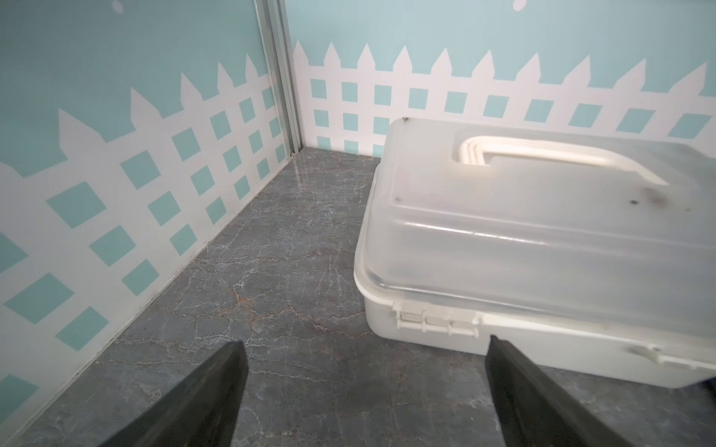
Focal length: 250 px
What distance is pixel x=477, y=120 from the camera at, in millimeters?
409
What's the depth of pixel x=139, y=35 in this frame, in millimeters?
244
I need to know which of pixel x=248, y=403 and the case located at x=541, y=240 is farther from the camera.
pixel x=248, y=403
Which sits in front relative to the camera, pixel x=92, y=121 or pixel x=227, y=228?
pixel x=92, y=121
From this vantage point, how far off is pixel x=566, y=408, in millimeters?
62
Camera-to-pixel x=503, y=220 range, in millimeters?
133
